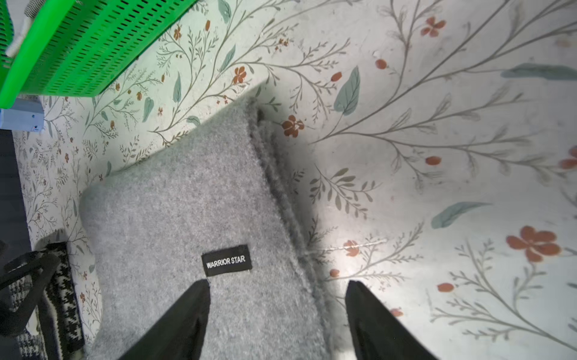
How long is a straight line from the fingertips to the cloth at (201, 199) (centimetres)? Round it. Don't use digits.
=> eleven centimetres
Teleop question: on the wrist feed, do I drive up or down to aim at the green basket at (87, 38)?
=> up
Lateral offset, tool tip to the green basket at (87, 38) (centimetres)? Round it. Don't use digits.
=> twenty-one centimetres to the left
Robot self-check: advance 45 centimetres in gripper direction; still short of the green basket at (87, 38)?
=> no
